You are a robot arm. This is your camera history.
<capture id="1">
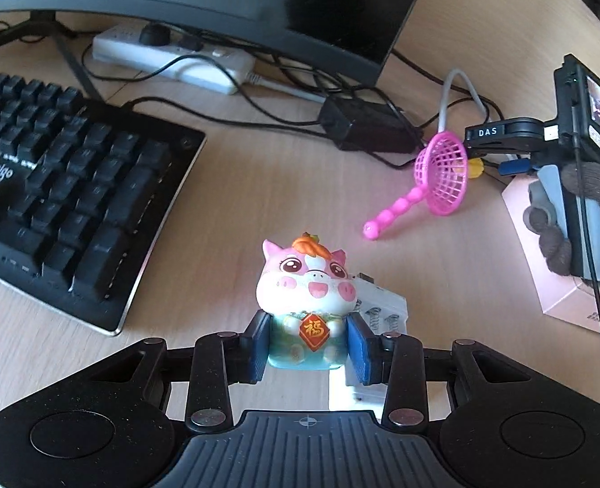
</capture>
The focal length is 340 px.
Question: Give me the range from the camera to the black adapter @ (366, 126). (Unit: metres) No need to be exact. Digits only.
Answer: 0.32

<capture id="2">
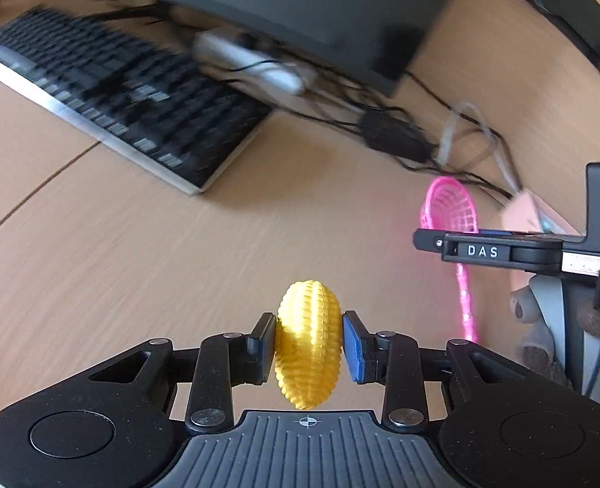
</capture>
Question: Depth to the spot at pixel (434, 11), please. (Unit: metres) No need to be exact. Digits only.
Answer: 0.24

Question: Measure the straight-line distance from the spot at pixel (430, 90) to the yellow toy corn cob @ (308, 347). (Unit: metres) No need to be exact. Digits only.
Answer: 0.46

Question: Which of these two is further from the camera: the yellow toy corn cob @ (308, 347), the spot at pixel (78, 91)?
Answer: spot at pixel (78, 91)

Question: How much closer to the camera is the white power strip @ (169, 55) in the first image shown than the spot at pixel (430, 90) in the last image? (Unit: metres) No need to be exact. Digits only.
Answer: 0.15

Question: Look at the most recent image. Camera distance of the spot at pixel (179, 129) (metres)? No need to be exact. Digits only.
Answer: 0.27

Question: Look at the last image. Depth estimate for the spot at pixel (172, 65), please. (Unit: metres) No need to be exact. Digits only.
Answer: 0.30

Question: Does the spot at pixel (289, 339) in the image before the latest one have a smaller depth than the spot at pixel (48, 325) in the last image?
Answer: yes

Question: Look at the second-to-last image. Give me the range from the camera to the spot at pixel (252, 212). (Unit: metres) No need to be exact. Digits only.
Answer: 0.24

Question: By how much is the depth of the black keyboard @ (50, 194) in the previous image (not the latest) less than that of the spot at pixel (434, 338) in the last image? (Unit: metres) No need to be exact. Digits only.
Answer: 0.14

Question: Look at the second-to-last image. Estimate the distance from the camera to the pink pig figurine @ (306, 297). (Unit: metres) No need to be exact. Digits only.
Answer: 0.13

